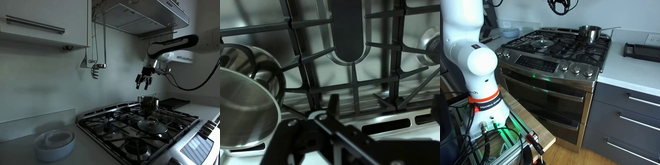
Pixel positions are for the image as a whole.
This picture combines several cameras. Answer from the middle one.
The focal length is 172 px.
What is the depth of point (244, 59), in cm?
27.7
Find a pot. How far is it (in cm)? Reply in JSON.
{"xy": [239, 112], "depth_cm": 36.1}
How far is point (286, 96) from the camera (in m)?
0.445
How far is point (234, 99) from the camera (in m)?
0.362
